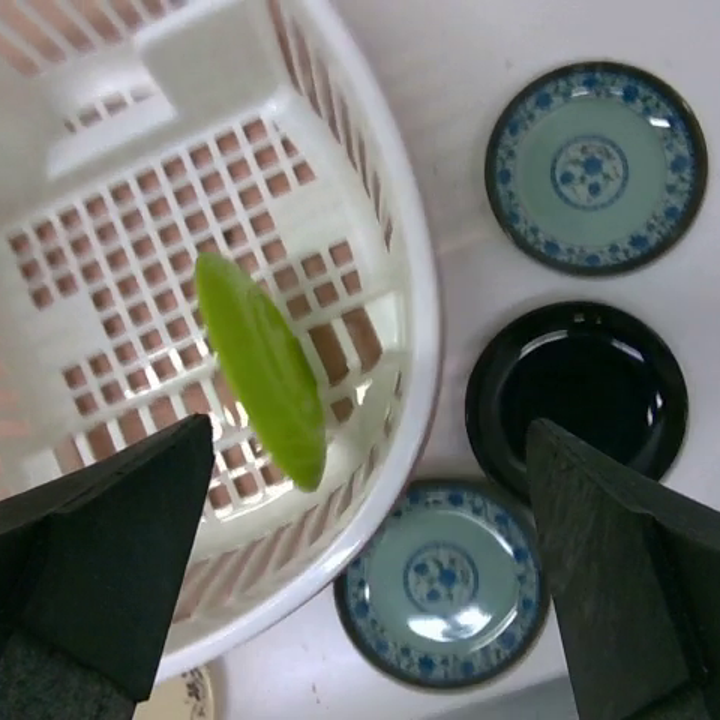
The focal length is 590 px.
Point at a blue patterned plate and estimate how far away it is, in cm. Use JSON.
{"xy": [597, 150], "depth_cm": 41.8}
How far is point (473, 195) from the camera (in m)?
0.427
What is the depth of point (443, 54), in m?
0.430
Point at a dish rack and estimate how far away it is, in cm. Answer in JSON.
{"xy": [87, 143], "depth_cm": 41.1}
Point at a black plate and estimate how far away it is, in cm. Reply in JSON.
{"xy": [584, 366], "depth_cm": 40.8}
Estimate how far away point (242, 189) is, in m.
0.428
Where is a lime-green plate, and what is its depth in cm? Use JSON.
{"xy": [254, 344], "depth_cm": 29.4}
